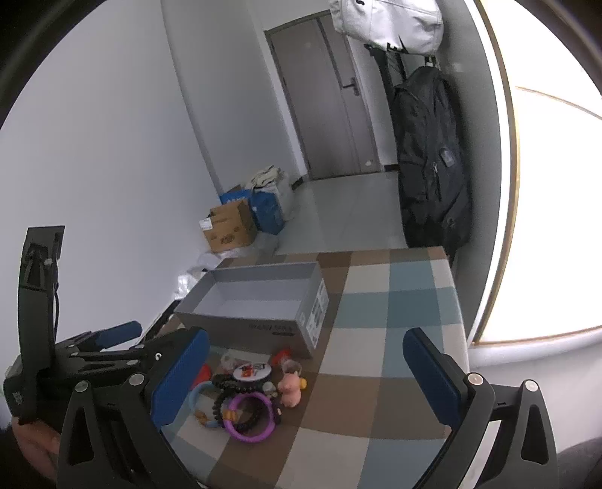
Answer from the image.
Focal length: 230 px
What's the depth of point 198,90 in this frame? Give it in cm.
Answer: 112.5 cm
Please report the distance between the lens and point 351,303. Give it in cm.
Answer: 28.9 cm
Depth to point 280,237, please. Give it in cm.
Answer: 152.6 cm
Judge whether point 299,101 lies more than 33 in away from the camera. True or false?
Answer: true
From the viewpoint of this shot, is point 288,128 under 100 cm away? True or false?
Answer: false
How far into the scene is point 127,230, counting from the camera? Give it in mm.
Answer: 838 mm
